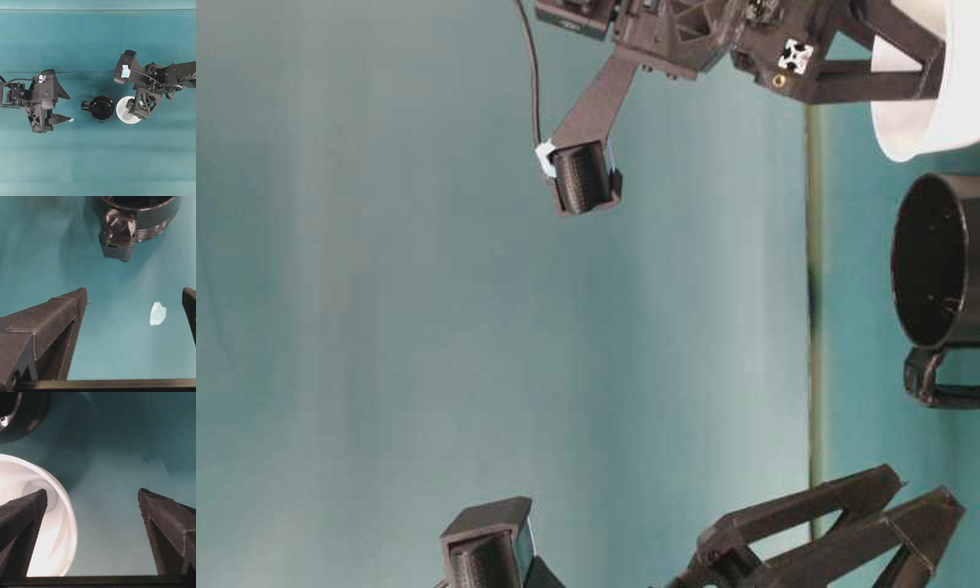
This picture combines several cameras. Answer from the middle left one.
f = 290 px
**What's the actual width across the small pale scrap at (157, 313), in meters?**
0.013 m

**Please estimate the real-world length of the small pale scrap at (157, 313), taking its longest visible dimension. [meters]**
I'd put the small pale scrap at (157, 313) at 0.019 m.

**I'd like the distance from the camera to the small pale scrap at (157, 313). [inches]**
Its depth is about 9.2 in.

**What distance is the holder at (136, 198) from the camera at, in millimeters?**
That's 249 mm.

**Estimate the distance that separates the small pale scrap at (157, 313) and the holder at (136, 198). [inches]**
Somewhere around 3.9 in.

